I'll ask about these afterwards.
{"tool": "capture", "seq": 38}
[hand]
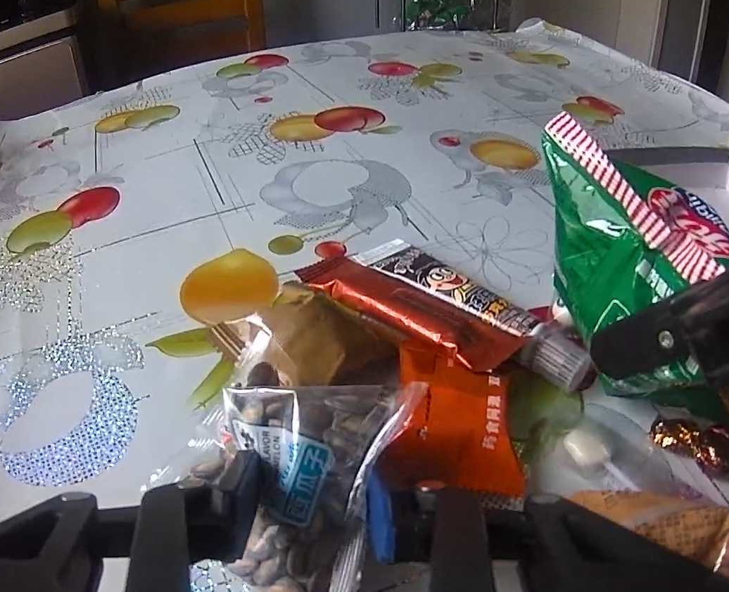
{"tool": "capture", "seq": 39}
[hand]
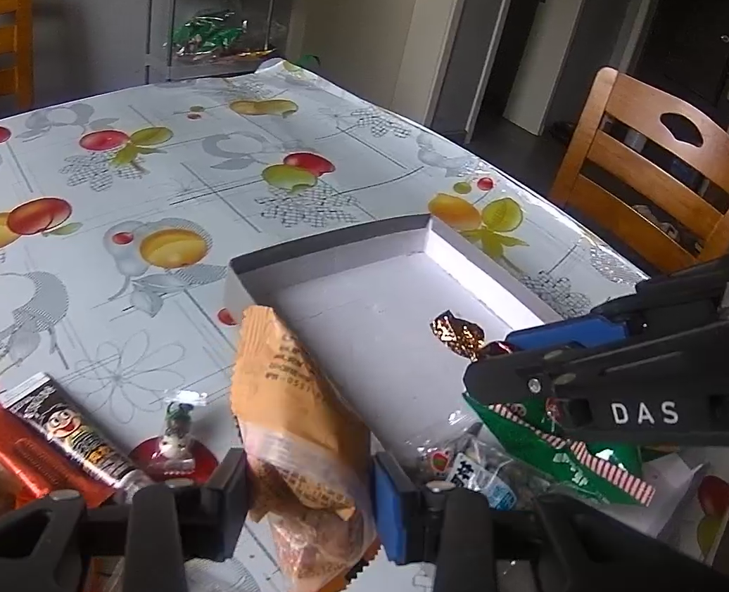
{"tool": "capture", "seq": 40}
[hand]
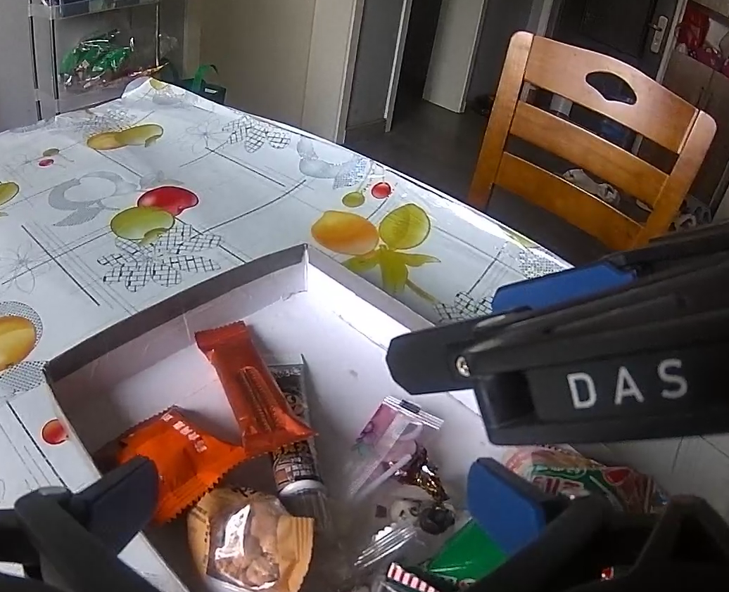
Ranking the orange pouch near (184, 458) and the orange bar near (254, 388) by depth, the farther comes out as the orange bar.
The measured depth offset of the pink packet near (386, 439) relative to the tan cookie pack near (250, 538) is 0.087 metres.
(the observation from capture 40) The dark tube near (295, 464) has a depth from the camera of 0.232 metres.
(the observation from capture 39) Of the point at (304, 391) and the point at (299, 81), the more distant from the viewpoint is the point at (299, 81).
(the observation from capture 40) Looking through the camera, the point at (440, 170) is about 2.493 metres away.
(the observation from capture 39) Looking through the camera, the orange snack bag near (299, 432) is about 0.134 metres away.
